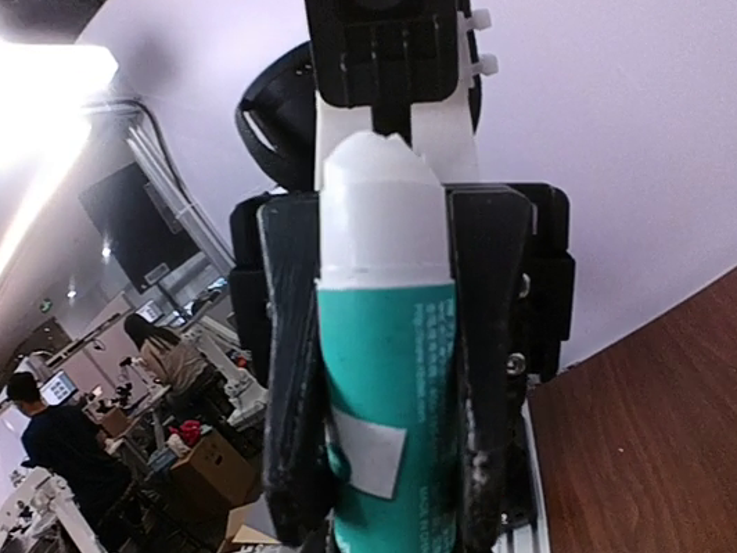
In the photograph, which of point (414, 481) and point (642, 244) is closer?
point (414, 481)

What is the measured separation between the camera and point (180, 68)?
647 mm

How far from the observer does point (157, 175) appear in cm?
71.4

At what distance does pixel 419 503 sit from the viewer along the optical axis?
0.066m

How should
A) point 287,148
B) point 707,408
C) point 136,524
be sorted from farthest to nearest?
point 136,524 > point 707,408 > point 287,148

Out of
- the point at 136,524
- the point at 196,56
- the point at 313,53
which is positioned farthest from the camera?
the point at 136,524

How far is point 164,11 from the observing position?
2.029 feet

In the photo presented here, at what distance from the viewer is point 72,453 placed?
2153 mm

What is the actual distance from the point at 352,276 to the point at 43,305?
14.816ft

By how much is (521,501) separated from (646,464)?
0.149 meters

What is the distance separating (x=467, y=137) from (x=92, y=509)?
9.607 feet

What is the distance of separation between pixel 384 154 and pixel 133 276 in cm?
84.2

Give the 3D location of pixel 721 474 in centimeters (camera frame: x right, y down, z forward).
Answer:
(33.2, 18.5, 32.8)

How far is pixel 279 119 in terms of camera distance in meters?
0.189

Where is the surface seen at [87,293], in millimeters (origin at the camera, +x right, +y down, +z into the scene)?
(-2387, 123, 3516)

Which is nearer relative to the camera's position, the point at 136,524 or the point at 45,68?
the point at 45,68

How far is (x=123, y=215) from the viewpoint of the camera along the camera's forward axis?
780mm

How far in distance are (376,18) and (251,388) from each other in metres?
1.380

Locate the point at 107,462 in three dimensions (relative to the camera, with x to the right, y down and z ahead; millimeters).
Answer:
(-1571, 1089, 2362)

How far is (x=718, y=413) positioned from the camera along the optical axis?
384 millimetres

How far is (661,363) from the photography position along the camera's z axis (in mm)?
512

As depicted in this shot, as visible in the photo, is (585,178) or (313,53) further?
(585,178)

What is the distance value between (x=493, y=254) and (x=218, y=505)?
3.194 meters
